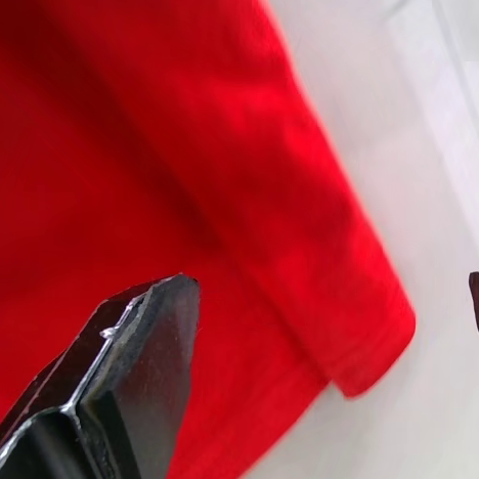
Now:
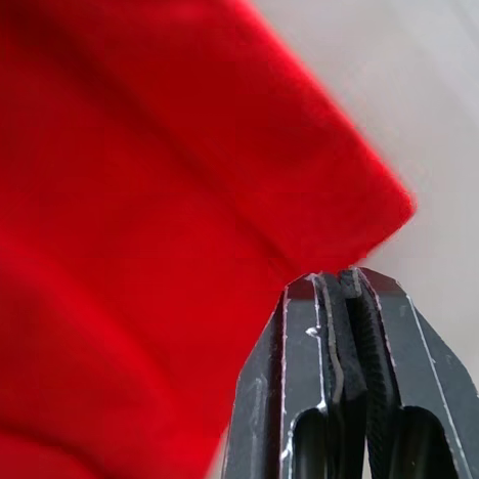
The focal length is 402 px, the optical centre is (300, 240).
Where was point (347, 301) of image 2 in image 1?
on the gripper
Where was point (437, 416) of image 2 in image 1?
on the gripper
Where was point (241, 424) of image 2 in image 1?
on the gripper
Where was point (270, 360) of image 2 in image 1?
on the gripper
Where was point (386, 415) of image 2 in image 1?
on the gripper
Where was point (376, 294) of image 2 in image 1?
on the gripper
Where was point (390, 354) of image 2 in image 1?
on the gripper
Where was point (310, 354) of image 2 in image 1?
moved
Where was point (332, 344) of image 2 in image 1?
on the gripper
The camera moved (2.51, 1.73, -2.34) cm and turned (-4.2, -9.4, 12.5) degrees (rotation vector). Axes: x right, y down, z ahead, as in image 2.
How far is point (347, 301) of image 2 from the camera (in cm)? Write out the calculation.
Same point in image 1: it moves with the camera, so can't triangulate
Depth by eye: about 7.9 cm
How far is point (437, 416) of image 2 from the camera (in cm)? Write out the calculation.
Same point in image 1: it moves with the camera, so can't triangulate
Depth by eye: about 5.7 cm
